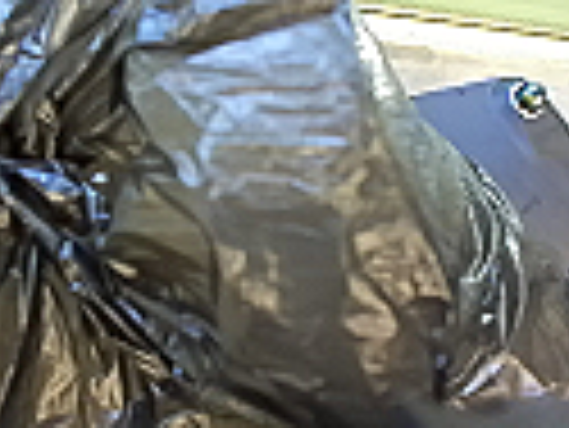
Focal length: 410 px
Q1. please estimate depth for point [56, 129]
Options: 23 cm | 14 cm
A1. 14 cm

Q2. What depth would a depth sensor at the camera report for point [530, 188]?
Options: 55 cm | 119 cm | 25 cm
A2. 55 cm

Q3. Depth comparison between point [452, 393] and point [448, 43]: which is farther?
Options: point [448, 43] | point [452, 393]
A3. point [448, 43]

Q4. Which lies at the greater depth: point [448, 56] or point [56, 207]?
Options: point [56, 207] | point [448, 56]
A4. point [448, 56]

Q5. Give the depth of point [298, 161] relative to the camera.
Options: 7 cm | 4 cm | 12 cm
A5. 12 cm

